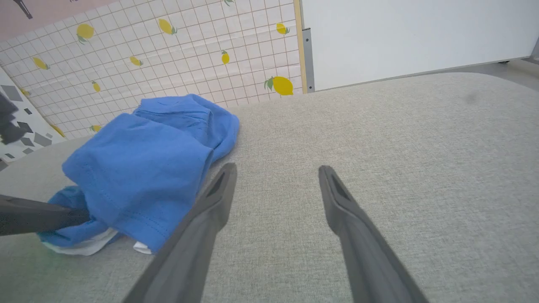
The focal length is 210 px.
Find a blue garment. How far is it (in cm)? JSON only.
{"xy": [137, 168], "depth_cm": 17.4}
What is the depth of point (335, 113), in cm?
30.4
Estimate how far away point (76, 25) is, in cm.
73.5
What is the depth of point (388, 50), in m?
0.960
